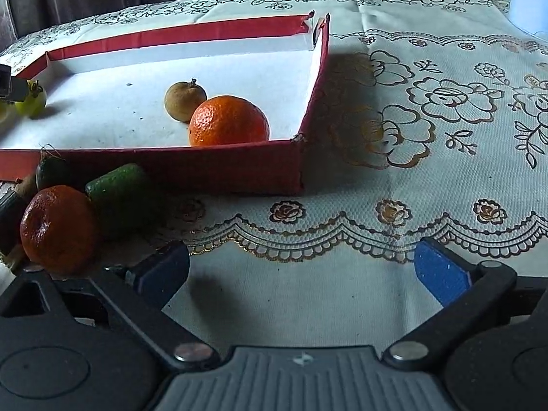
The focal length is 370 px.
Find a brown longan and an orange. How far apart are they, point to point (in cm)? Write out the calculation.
Brown longan: at (184, 102), depth ≈ 23.7 cm
Orange: at (230, 122), depth ≈ 17.7 cm
Offset across the image ≈ 4.8 cm
Depth offset = 23.7 - 17.7 = 6.0 cm
Total distance = sqrt(offset across the image^2 + depth offset^2) = sqrt(4.8^2 + 6.0^2) = 7.7 cm
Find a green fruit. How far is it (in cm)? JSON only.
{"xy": [117, 192], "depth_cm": 15.9}
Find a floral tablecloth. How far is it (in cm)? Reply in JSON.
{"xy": [477, 133], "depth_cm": 22.0}
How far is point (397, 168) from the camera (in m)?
0.20
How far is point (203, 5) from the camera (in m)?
0.50
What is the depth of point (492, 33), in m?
0.36
